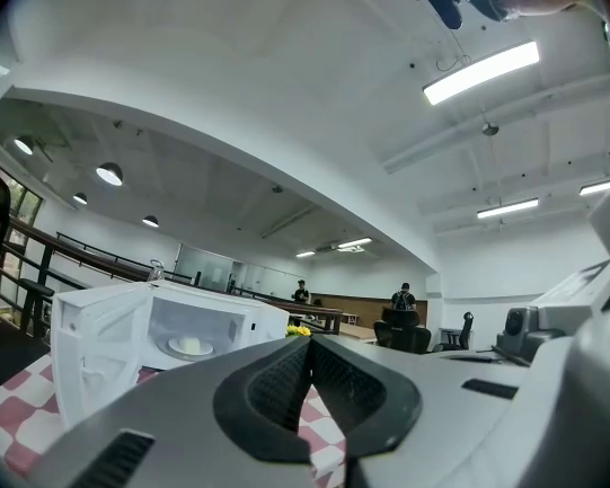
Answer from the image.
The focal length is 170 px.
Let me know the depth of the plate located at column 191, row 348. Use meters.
Approximately 0.43 m.

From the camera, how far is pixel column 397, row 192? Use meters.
The depth is 2.94 m.

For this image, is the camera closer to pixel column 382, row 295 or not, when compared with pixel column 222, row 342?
No.

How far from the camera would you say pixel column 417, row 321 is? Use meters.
Its depth is about 1.14 m.

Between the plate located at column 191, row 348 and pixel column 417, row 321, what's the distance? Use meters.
Roughly 1.48 m.

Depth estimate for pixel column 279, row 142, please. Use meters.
Around 1.61 m.

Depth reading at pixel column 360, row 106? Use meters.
2.02 m, roughly.

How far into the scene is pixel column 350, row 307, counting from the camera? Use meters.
5.18 m or so.

